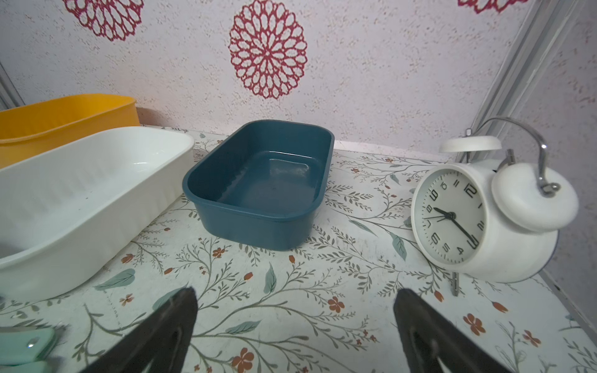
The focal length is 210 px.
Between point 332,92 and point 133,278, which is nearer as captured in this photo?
point 133,278

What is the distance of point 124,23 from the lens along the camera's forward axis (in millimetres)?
457

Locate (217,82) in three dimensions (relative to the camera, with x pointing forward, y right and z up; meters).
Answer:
(0.490, -0.184, 0.219)

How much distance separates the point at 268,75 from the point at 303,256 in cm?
38.2

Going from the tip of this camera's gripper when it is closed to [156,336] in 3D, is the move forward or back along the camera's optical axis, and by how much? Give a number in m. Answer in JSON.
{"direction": "back", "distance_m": 0.026}

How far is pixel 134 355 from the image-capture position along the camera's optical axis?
6.1 centimetres

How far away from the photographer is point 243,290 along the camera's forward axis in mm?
211

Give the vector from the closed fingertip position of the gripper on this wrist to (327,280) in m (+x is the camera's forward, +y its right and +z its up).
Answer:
(0.127, 0.034, -0.046)

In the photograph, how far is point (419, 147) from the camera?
483mm

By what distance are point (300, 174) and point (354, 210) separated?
11.6 cm

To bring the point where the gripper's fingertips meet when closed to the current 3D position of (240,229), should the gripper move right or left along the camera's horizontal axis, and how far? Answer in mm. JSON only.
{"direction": "left", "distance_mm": 59}

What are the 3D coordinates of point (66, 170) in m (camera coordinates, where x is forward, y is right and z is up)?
(0.295, -0.325, 0.016)

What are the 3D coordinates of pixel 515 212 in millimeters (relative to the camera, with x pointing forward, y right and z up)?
(152, 160, -20)

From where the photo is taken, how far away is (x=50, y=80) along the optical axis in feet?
1.825

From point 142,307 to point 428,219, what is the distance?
1.026 feet

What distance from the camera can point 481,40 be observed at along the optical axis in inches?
14.63

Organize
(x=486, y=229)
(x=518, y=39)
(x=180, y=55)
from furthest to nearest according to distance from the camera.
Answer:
(x=180, y=55) → (x=518, y=39) → (x=486, y=229)

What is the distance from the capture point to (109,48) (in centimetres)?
48.9

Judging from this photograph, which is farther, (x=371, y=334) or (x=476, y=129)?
(x=476, y=129)

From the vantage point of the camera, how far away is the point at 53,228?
10.32 inches

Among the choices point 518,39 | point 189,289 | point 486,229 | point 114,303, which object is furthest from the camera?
point 518,39

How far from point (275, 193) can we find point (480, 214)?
9.68 inches

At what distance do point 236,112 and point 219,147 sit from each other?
24.8 cm

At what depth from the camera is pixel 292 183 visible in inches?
13.94

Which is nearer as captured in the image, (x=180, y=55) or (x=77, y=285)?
(x=77, y=285)

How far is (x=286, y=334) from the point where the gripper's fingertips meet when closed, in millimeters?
113

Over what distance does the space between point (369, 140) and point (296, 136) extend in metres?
0.197
